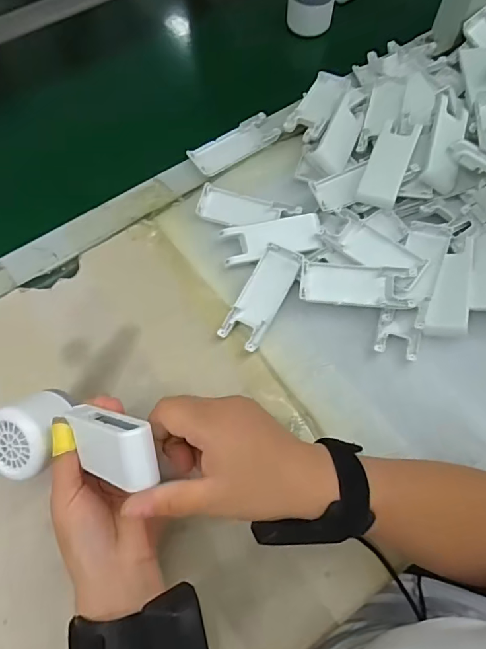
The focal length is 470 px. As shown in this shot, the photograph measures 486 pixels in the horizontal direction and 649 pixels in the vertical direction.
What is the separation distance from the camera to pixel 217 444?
0.29m

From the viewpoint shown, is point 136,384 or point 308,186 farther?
point 308,186

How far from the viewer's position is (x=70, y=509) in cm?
31.2

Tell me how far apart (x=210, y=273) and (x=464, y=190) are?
0.27 meters

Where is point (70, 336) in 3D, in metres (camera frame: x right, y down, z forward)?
(-0.166, 0.012, 0.449)

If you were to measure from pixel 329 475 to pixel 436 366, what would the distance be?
180 mm

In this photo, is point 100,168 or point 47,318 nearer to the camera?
point 47,318

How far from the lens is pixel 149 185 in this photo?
20.23 inches

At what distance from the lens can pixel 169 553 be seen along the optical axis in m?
0.37

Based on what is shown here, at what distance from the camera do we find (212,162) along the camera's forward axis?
51.2 cm

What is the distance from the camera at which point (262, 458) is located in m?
0.29

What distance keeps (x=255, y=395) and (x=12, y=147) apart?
487mm

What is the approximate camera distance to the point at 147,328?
44.8 centimetres

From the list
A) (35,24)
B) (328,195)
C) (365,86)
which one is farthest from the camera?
(35,24)

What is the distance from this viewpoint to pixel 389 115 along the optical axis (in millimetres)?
503

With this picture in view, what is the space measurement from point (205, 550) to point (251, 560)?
1.50 inches

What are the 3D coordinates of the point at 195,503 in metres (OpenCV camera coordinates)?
(-0.028, 0.108, 0.282)

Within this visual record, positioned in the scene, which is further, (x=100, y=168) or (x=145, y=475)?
(x=100, y=168)

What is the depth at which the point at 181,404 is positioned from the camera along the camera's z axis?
0.30m

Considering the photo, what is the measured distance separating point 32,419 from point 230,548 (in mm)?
185

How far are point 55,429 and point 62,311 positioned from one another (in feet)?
0.51

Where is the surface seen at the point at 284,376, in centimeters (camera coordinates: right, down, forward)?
(3.8, 4.8, 43.2)

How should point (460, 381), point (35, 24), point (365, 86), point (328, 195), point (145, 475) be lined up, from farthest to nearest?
1. point (35, 24)
2. point (365, 86)
3. point (328, 195)
4. point (460, 381)
5. point (145, 475)
